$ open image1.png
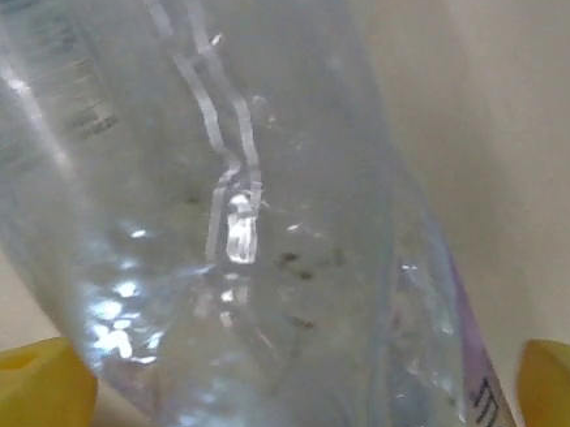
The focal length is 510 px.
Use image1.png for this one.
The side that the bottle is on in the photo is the left.
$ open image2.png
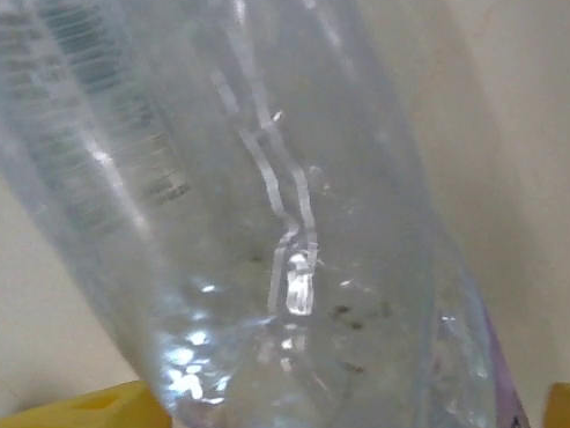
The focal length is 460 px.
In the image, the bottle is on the left.
